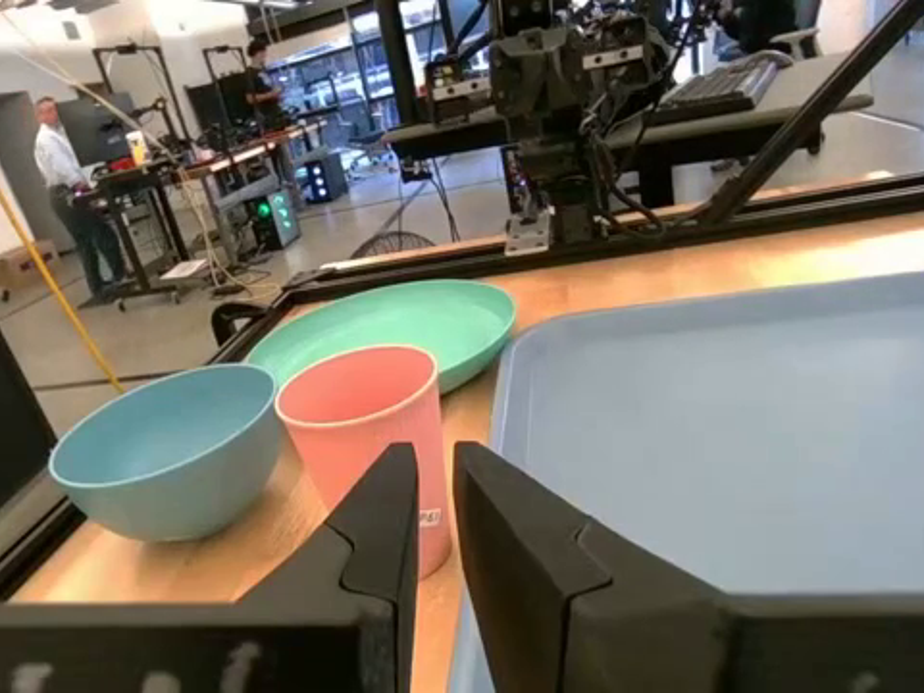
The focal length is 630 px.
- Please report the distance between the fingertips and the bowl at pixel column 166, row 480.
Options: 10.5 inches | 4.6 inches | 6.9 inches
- 10.5 inches
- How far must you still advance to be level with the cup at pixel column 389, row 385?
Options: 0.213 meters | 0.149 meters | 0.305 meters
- 0.213 meters
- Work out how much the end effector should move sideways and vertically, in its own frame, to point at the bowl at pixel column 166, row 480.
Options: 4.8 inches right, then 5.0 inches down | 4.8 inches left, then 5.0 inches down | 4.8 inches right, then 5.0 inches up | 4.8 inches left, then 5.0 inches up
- 4.8 inches left, then 5.0 inches down
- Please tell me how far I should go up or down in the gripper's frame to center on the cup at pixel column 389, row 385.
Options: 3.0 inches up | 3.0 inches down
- 3.0 inches down
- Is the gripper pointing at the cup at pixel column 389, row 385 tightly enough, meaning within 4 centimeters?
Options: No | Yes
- No
